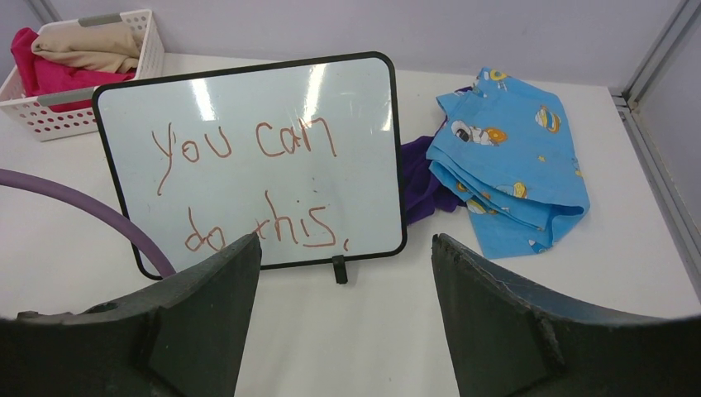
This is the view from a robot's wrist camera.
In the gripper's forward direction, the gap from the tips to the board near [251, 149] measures 0.186 m.
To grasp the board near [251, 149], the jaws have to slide left.
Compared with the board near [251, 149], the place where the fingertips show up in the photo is lower.
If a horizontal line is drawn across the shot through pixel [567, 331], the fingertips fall above it.
